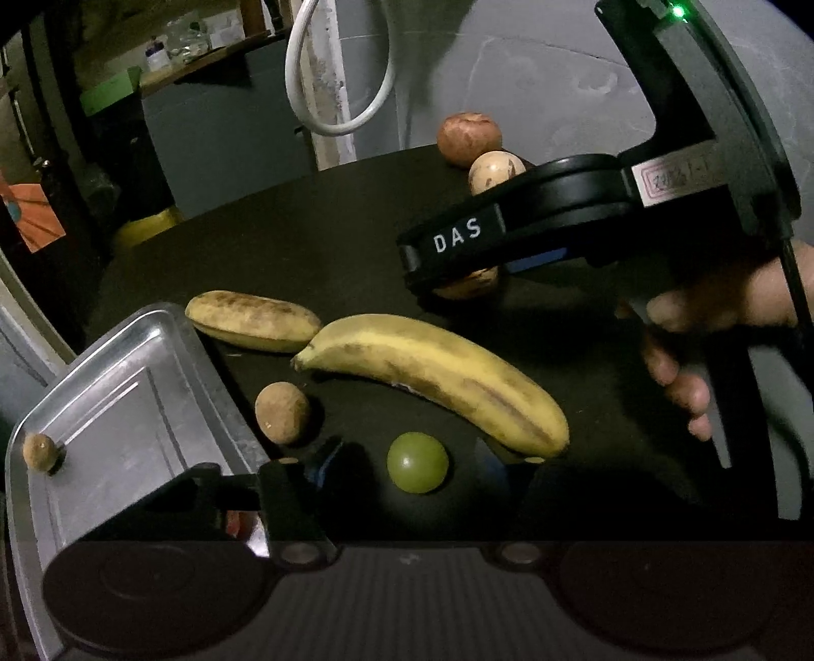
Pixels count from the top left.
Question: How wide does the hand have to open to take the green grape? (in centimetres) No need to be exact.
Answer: 3 cm

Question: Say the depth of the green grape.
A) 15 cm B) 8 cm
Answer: A) 15 cm

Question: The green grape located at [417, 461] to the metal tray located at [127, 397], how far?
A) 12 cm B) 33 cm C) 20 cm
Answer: C) 20 cm

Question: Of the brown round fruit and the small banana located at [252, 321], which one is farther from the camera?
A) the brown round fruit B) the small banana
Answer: B) the small banana

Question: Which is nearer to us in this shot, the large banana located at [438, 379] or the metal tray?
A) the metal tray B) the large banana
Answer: B) the large banana

